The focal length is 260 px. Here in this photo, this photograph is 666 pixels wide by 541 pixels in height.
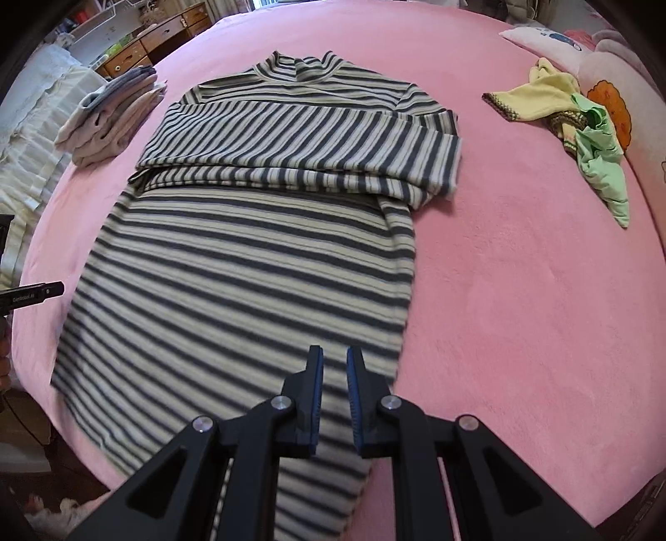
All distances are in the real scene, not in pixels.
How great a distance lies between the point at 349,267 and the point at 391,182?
81mm

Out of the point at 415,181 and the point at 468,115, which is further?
the point at 468,115

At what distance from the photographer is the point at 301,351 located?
172 millimetres

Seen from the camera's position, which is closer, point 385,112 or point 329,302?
point 329,302

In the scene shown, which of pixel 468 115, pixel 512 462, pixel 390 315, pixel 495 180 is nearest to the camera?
pixel 512 462

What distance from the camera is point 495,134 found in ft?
0.775

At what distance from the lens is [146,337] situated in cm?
18.3

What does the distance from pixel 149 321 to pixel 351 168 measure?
22.8 cm

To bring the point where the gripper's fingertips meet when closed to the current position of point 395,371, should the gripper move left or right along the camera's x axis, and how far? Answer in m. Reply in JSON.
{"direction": "right", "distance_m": 0.040}

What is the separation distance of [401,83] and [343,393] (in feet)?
1.203

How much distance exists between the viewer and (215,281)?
19.4 cm

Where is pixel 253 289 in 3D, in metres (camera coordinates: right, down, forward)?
(-0.062, 0.003, 0.189)

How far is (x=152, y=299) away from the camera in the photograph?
19.5cm

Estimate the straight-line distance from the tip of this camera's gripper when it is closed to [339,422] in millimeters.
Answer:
59

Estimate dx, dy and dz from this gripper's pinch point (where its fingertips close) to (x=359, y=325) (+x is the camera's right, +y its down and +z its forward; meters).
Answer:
(0.016, -0.009, 0.046)

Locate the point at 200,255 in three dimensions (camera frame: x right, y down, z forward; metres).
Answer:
(-0.119, -0.027, 0.204)

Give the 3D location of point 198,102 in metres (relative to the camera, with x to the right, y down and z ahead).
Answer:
(-0.225, -0.303, 0.294)

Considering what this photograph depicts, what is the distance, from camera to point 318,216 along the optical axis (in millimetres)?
206

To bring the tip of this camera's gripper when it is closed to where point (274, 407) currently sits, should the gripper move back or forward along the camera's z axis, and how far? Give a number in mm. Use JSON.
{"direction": "back", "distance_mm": 56}

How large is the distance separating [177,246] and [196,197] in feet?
0.188

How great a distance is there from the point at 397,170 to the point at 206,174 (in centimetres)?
19.0

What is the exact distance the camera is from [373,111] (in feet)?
0.766

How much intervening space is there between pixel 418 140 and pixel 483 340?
0.195m

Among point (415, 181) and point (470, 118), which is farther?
point (470, 118)

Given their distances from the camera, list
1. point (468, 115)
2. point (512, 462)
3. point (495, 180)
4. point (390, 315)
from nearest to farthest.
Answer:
point (512, 462) → point (390, 315) → point (495, 180) → point (468, 115)

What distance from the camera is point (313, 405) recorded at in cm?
7.8

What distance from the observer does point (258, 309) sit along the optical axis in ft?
0.603
